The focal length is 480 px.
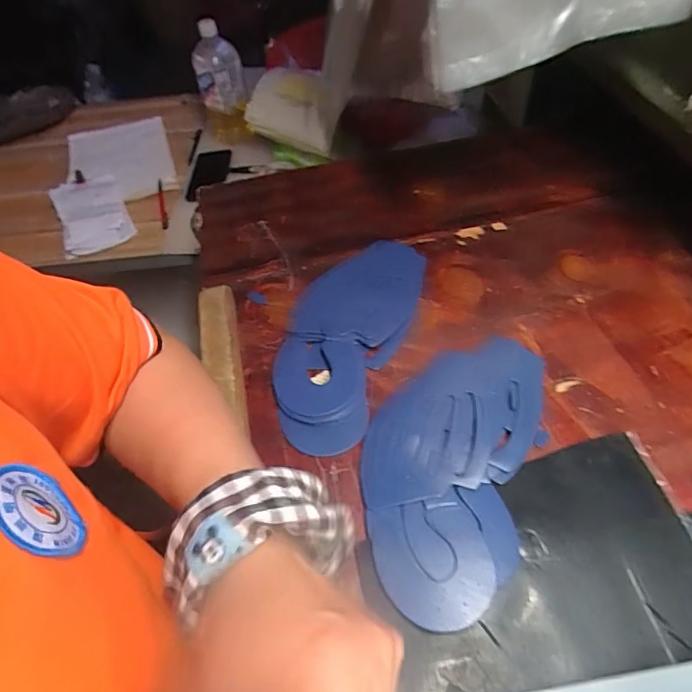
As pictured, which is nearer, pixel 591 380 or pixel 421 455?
pixel 421 455

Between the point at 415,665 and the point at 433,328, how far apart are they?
28.6 cm

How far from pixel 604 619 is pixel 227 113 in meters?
1.017

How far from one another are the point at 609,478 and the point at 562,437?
0.045 meters

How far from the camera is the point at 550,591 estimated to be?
0.334 metres

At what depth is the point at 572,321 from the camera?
48.1 centimetres

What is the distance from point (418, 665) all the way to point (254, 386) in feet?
0.844

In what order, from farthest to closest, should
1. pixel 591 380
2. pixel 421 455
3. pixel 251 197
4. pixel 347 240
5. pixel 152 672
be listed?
pixel 251 197 → pixel 347 240 → pixel 591 380 → pixel 421 455 → pixel 152 672

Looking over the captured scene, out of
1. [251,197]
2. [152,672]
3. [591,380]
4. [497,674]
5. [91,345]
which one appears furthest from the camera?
[251,197]

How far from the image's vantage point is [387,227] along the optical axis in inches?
22.67

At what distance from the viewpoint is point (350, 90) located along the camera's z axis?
31.77 inches

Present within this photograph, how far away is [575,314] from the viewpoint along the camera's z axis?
48.7cm

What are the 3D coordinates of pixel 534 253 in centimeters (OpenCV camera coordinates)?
(20.8, -10.3, 53.5)

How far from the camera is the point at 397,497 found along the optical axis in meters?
0.373

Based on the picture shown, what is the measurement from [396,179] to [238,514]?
0.524 meters

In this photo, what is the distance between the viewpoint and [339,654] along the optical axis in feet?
0.550

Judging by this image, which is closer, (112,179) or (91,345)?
(91,345)

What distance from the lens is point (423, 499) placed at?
0.368 metres

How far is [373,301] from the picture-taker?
497 mm

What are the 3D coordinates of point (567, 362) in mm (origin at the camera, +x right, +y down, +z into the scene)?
(206, 15, 450)

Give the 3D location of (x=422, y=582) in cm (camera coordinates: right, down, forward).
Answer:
(5.3, 16.3, 33.4)

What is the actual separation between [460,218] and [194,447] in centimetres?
43.4
